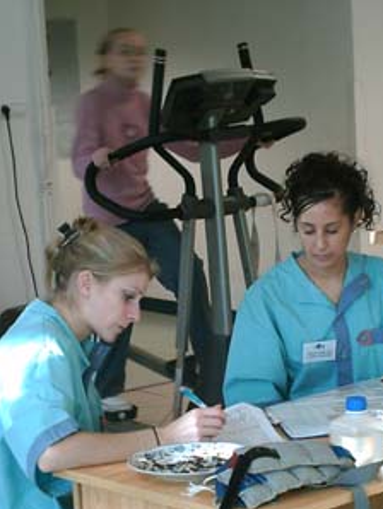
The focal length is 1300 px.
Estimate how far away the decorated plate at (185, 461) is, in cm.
232.6
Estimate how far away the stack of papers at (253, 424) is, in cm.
256.8
